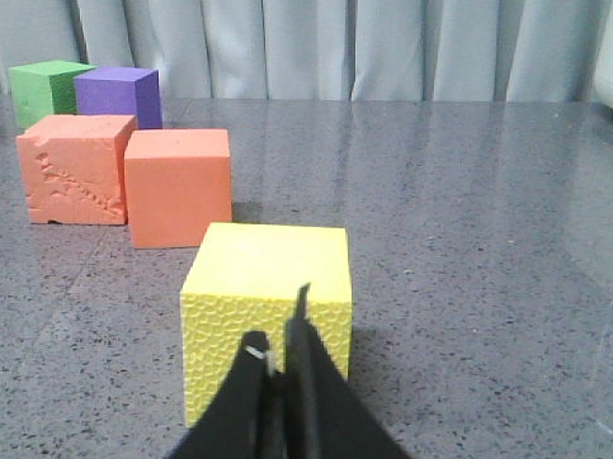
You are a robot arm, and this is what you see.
What depth would a depth sensor at the camera report for the yellow cube, in millimetres? Answer in JSON.
Answer:
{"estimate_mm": 219}
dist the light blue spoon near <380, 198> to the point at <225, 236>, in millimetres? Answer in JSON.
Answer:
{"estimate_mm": null}
